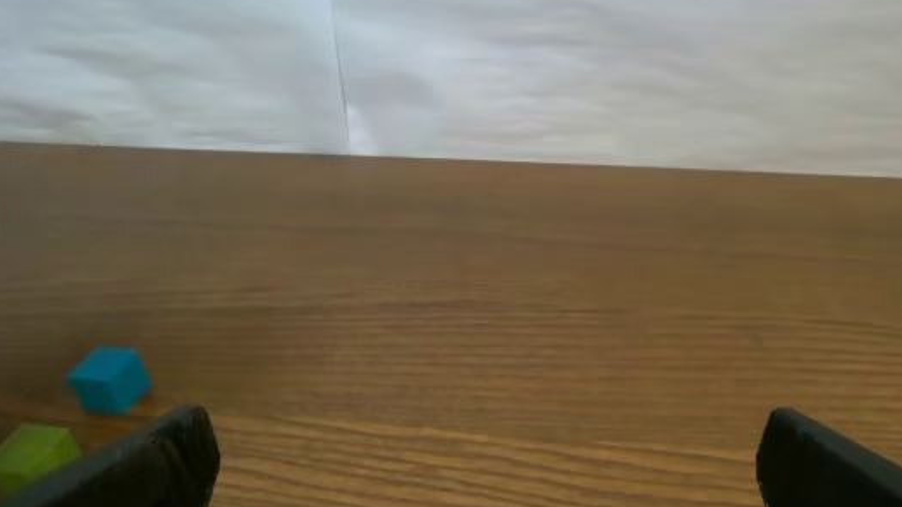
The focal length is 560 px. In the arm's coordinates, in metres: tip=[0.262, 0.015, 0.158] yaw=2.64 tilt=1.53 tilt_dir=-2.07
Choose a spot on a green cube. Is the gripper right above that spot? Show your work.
Green cube: pixel (30, 452)
Where the gripper would land: below the image
Error right in the image ≈ -0.223 m
Error up in the image ≈ 0.109 m
Image right, in the arm's axes = (cos(yaw), sin(yaw)) = (cos(2.64), sin(2.64)) = (-0.877, 0.481)
Image up, in the arm's axes = (-sin(yaw), cos(yaw)) = (-0.481, -0.877)
Move = error right × image right + error up × image up = -0.223 × (-0.877, 0.481) + 0.109 × (-0.481, -0.877) = (0.143, -0.203) m
Goal = tip + move = (0.262, 0.015) + (0.143, -0.203) = (0.405, -0.188) m
Length of the move = √(0.143² + (-0.203)²) = 0.248 m
Lined up (within 0.02 m)? 0.248 ≥ 0.02, so no
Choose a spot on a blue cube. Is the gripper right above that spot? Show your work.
Blue cube: pixel (107, 380)
Where the gripper would land: below the image
Error right in the image ≈ -0.218 m
Error up in the image ≈ 0.163 m
Image right, in the arm's axes = (cos(yaw), sin(yaw)) = (cos(2.64), sin(2.64)) = (-0.877, 0.481)
Image up, in the arm's axes = (-sin(yaw), cos(yaw)) = (-0.481, -0.877)
Move = error right × image right + error up × image up = -0.218 × (-0.877, 0.481) + 0.163 × (-0.481, -0.877) = (0.113, -0.248) m
Goal = tip + move = (0.262, 0.015) + (0.113, -0.248) = (0.375, -0.233) m
Length of the move = √(0.113² + (-0.248)²) = 0.273 m
Lined up (within 0.02 m)? 0.273 ≥ 0.02, so no
